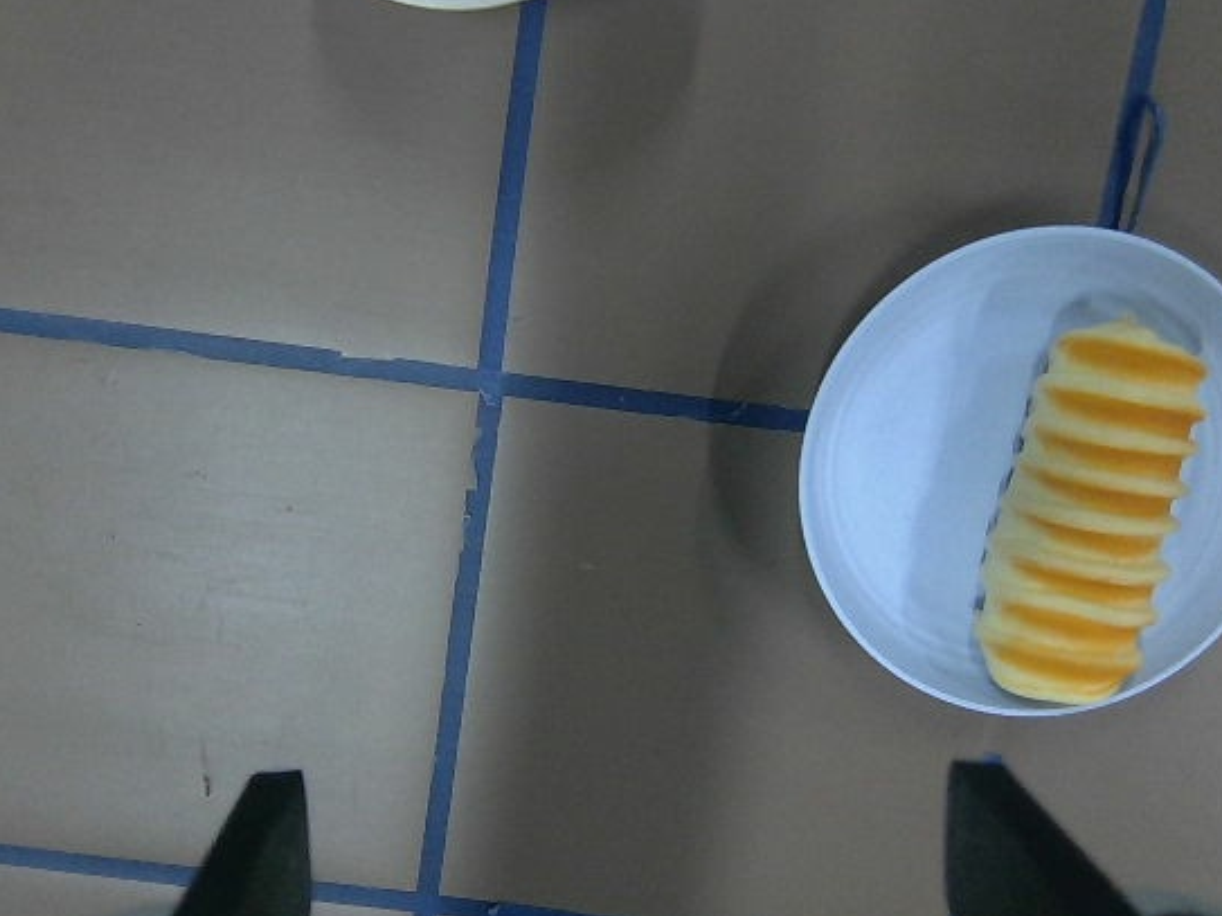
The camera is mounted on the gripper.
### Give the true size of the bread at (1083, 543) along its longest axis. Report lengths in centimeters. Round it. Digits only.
15

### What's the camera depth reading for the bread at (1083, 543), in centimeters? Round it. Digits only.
40

